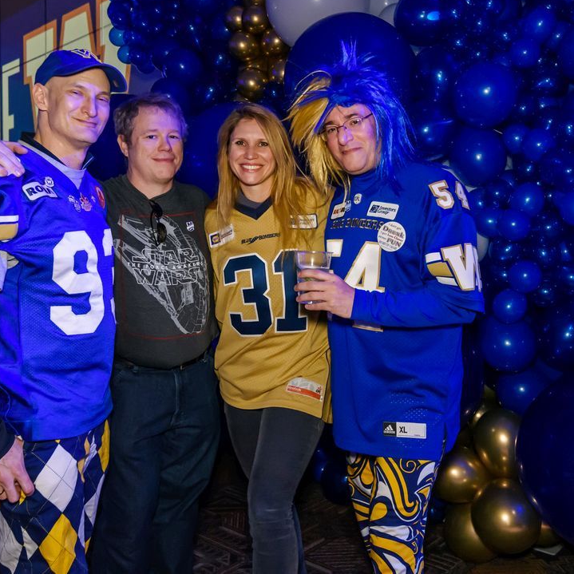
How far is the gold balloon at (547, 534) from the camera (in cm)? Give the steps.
Endpoints: (542, 520), (542, 547)
True size: about 11.5 cm
Apparent size = 547 - 520 = 27 px
Focal length: about 640 px
Depth = focal length * true size / apparent size = 640 * 11.5 / 27 = 272.6 cm
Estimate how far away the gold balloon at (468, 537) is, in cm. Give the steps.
Endpoints: (451, 505), (480, 563)
True size: about 27.8 cm
Apparent size = sqrt((480 - 451)^2 + (563 - 505)^2) = 65 px
Depth = focal length * true size / apparent size = 640 * 27.8 / 65 = 273.7 cm
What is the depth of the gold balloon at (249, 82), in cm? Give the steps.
Endpoints: (251, 68), (251, 100)
True size: about 18.1 cm
Apparent size = 100 - 68 = 32 px
Depth = focal length * true size / apparent size = 640 * 18.1 / 32 = 362.0 cm
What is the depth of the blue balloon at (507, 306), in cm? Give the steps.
Endpoints: (491, 306), (527, 306)
True size: about 14.8 cm
Apparent size = 527 - 491 = 36 px
Depth = focal length * true size / apparent size = 640 * 14.8 / 36 = 263.1 cm
